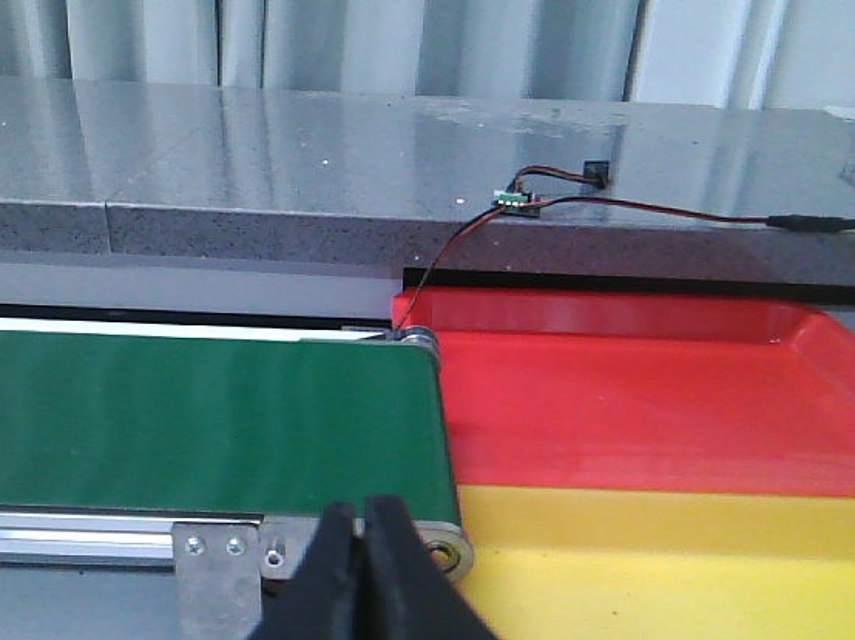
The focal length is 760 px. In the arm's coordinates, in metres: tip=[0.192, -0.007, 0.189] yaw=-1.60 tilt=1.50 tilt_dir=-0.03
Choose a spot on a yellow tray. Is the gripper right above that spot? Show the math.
Yellow tray: at (689, 616)
Spot straight below the gripper: below the image
Offset right in the image ≈ 0.144 m
Offset up in the image ≈ 0.168 m
Image right, in the arm's axes = (cos(yaw), sin(yaw)) = (cos(-1.60), sin(-1.60)) = (-0.029, -1.000)
Image up, in the arm's axes = (-sin(yaw), cos(yaw)) = (1.000, -0.029)
Move = offset right × image right + offset up × image up = 0.144 × (-0.029, -1.000) + 0.168 × (1.000, -0.029) = (0.164, -0.149) m
New position = tip + move = (0.192, -0.007) + (0.164, -0.149) = (0.356, -0.156) m
Length of the move = √(0.164² + (-0.149)²) = 0.222 m
Lined up (within 0.02 m)? 0.222 ≥ 0.02, so no
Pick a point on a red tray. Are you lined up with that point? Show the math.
Red tray: at (574, 389)
Spot straight below the gripper: below the image
Offset right in the image ≈ 0.146 m
Offset up in the image ≈ 0.375 m
Image right, in the arm's axes = (cos(yaw), sin(yaw)) = (cos(-1.60), sin(-1.60)) = (-0.029, -1.000)
Image up, in the arm's axes = (-sin(yaw), cos(yaw)) = (1.000, -0.029)
Move = offset right × image right + offset up × image up = 0.146 × (-0.029, -1.000) + 0.375 × (1.000, -0.029) = (0.371, -0.157) m
New position = tip + move = (0.192, -0.007) + (0.371, -0.157) = (0.563, -0.164) m
Length of the move = √(0.371² + (-0.157)²) = 0.403 m
Lined up (within 0.02 m)? 0.403 ≥ 0.02, so no
